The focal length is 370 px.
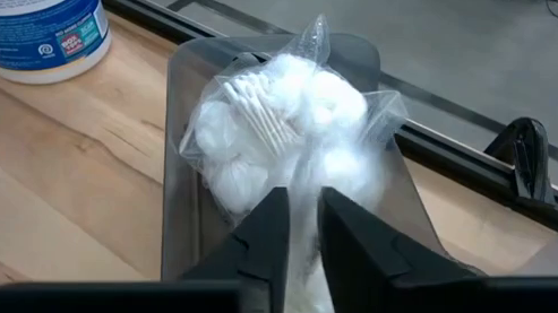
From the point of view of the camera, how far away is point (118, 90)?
0.32 m

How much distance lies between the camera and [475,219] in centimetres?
26.8

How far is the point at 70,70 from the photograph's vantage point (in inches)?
12.32

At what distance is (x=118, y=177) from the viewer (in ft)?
0.88

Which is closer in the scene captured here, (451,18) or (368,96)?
(368,96)

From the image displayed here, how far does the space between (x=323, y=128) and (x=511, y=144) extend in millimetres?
164

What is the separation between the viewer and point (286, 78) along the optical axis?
237 mm

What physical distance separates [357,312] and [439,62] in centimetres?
191.5

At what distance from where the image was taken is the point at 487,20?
201.9 cm

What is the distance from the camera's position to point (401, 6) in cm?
203.9

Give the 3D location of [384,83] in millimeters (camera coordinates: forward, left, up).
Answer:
(1645, -471, 330)

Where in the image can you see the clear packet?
(294, 158)

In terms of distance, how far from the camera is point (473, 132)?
59.40 inches

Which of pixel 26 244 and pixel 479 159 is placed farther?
pixel 479 159

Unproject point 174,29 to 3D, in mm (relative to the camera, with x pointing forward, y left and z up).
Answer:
(350, 100, 122)

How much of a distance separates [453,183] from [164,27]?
11.67 inches

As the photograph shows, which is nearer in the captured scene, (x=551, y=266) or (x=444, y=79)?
(x=551, y=266)

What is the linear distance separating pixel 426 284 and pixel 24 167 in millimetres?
296
